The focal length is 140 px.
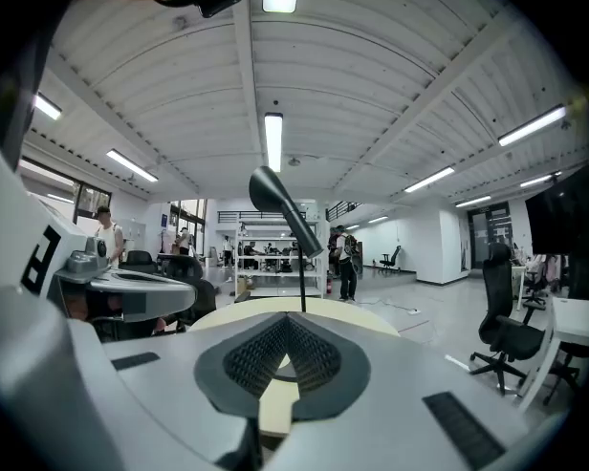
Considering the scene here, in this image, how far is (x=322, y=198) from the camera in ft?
13.241

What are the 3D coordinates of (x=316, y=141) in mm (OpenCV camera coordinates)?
(389, -1576, 2202)

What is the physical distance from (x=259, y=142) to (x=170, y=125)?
4.614 feet

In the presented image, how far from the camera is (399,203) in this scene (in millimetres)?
4365

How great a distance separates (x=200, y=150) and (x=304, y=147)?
1.892 meters

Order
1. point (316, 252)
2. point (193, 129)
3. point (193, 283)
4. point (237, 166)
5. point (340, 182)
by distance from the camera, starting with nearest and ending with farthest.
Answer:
point (316, 252) → point (193, 283) → point (193, 129) → point (237, 166) → point (340, 182)

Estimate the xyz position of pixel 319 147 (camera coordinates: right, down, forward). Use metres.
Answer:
(0.460, -1.562, 2.352)

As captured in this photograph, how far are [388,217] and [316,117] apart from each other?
16.542 feet

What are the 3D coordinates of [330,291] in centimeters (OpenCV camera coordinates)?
(97.5, 151.4, 370.2)

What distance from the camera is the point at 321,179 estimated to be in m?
3.534

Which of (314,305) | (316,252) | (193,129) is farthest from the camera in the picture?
(193,129)

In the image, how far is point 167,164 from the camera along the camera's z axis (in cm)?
222.8

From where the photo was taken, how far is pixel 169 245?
161.71 inches

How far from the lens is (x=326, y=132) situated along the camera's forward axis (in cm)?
197.3

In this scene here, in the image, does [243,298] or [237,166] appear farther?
[237,166]

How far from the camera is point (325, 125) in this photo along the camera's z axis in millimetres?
1839

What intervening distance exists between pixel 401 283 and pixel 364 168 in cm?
403.8

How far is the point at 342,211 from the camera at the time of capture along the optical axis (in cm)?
630.1

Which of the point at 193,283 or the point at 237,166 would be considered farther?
the point at 237,166

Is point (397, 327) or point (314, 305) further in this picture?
point (397, 327)

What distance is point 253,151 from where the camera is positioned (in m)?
2.382

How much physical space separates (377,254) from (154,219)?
8616mm

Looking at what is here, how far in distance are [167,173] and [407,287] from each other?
7046 mm
